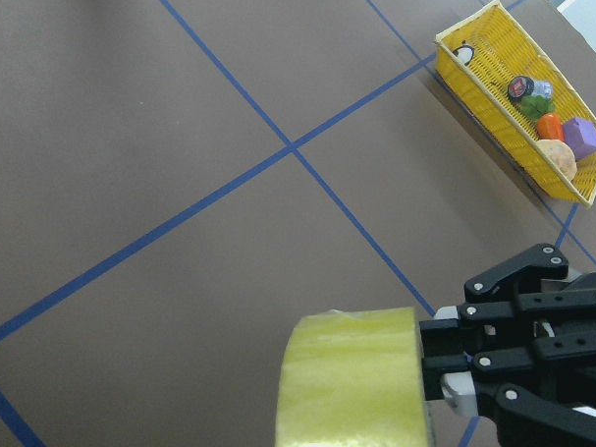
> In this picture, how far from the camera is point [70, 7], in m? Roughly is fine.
0.52 m
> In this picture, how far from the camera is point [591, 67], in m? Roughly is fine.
1.25 m
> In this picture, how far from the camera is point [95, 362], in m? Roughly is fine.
0.38 m
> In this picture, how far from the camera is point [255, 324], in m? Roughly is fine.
0.47 m
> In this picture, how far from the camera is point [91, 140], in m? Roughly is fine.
0.47 m
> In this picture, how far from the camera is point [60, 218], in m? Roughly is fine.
0.42 m
